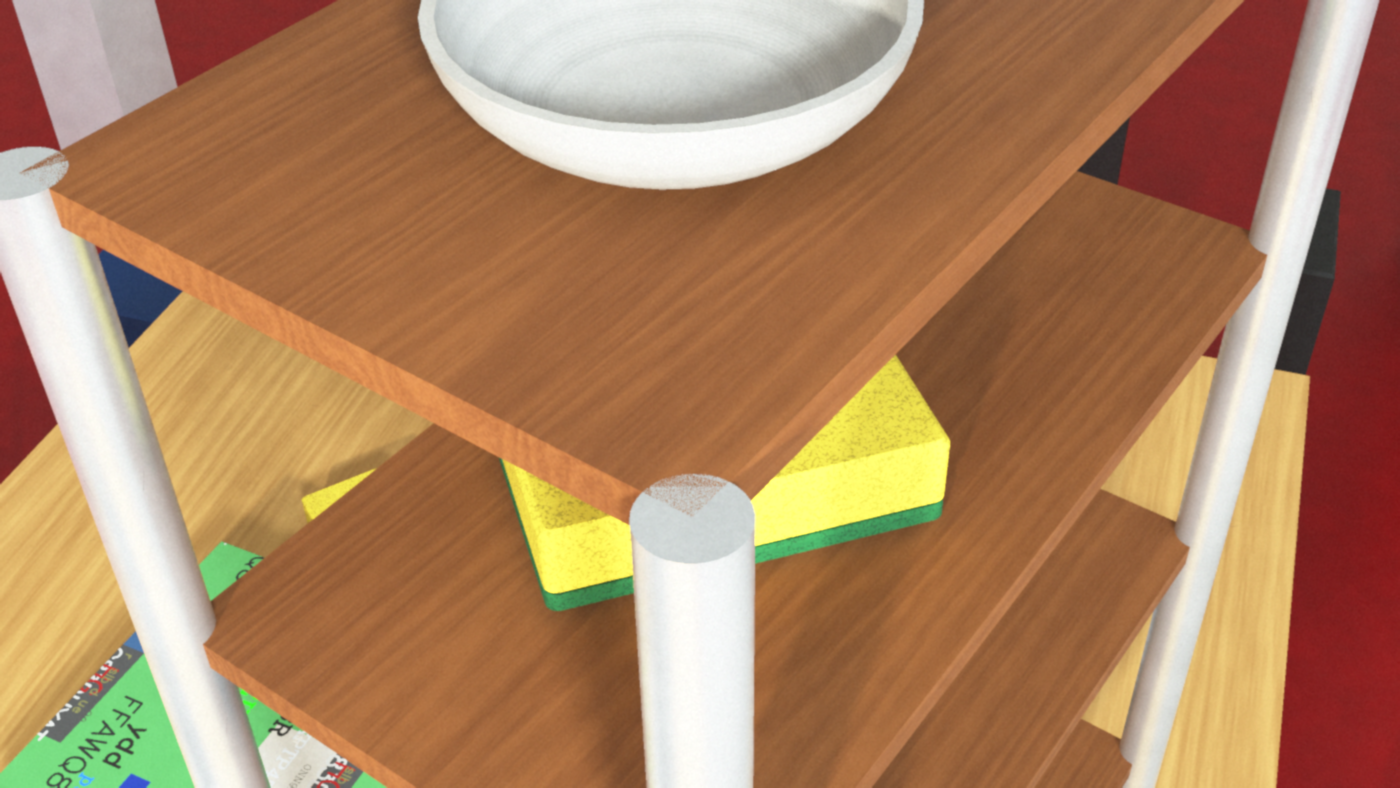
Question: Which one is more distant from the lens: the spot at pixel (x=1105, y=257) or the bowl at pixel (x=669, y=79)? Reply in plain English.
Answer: The spot at pixel (x=1105, y=257), by depth.

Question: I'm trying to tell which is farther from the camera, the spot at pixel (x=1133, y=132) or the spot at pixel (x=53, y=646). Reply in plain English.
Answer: The spot at pixel (x=1133, y=132) is further.

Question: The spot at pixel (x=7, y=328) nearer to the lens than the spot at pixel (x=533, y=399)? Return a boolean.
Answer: false

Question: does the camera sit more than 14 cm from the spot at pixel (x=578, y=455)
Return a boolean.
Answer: true

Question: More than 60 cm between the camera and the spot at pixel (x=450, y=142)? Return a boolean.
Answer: false

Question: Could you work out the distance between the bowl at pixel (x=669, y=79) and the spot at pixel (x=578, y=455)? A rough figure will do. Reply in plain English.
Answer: I'd say 11 cm.

